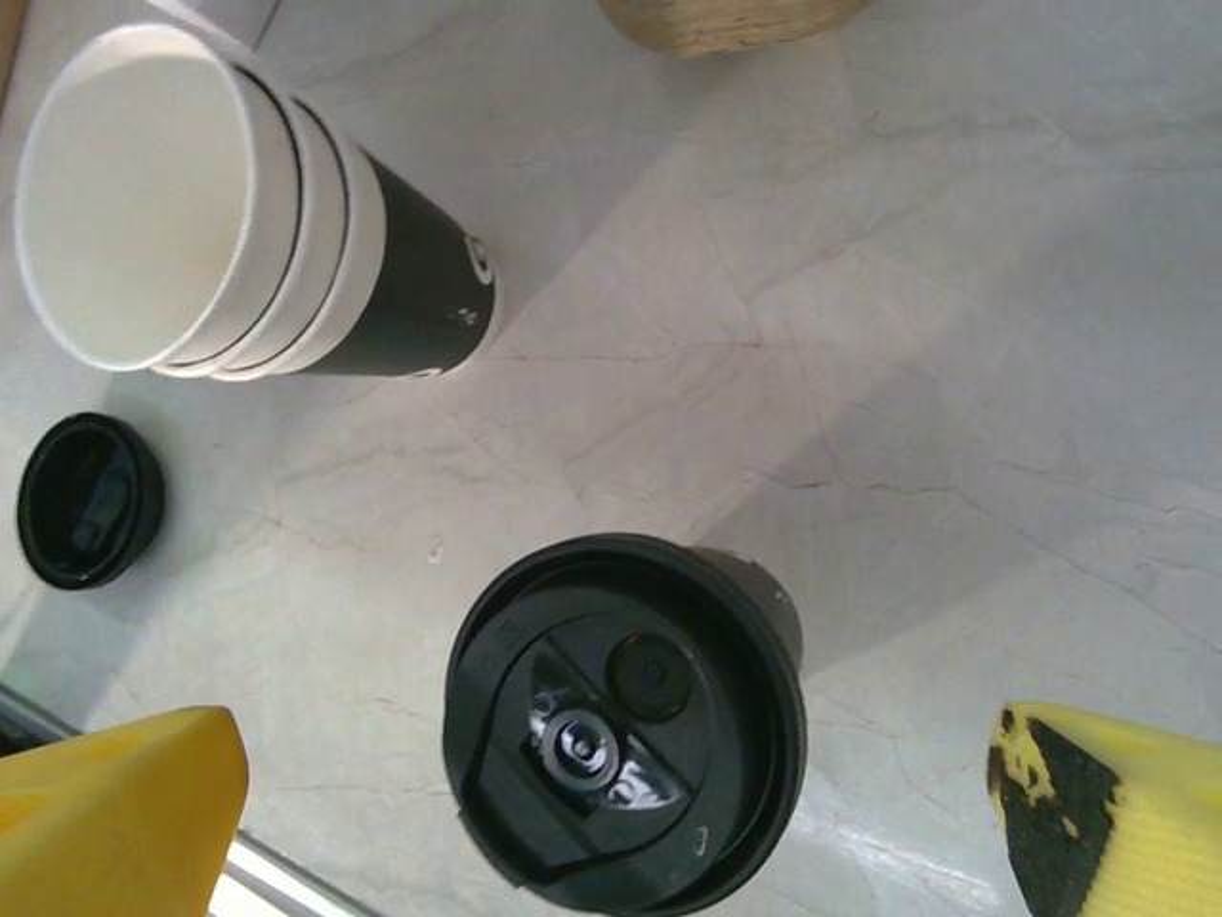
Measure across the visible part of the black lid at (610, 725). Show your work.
True size: about 8.2 cm
Opposite edges: (445, 725), (804, 725)
Apparent size = 804 - 445 = 359 px
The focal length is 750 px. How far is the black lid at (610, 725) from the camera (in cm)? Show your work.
Distance from the camera = focal length * true size / apparent size = 750 * 8.2 / 359 = 17.1 cm
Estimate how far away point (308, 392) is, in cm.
35.0
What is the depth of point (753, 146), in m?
0.27
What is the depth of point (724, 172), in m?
0.28
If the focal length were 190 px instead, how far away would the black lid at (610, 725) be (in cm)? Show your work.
Distance from the camera = focal length * true size / apparent size = 190 * 8.2 / 359 = 4.3 cm
